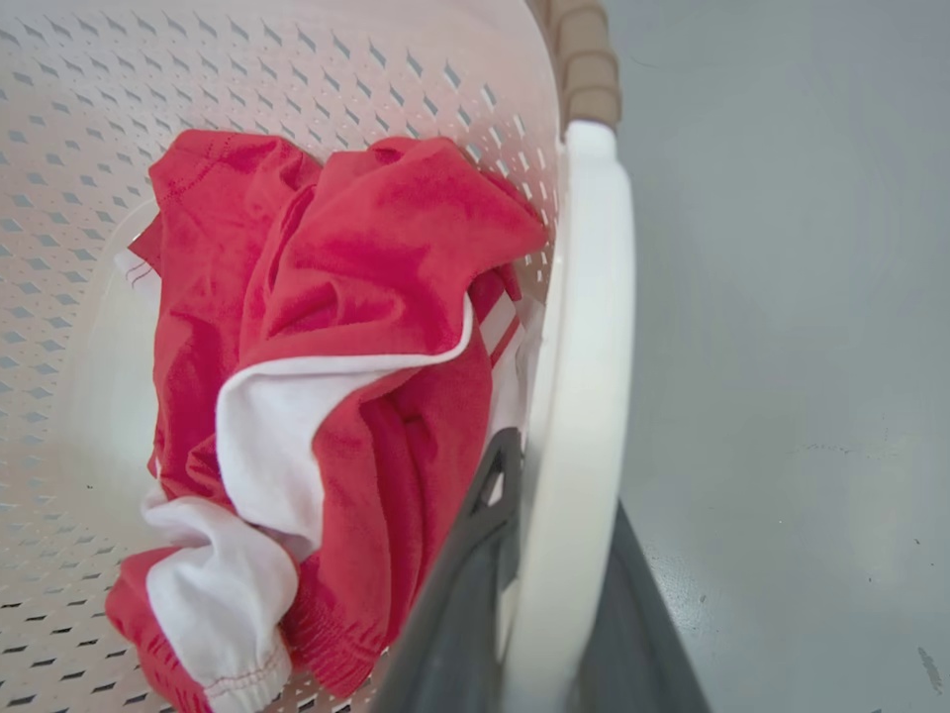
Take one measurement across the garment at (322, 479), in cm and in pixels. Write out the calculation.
True size ≈ 14.3 cm
Edge pixels: (313, 674), (338, 153)
Apparent size = sqrt((338 - 313)^2 + (674 - 153)^2) = 522 px
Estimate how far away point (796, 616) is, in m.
0.189
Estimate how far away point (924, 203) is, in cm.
19.3
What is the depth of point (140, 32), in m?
0.146
